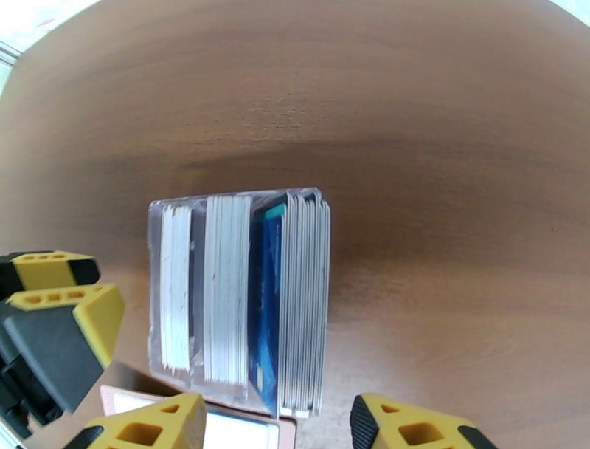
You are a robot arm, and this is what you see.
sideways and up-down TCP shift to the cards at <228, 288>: 3.0 centimeters to the left, 0.5 centimeters up.
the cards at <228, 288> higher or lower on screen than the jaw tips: Higher.
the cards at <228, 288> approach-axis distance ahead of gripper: 5.5 centimeters.
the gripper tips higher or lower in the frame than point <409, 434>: Higher.
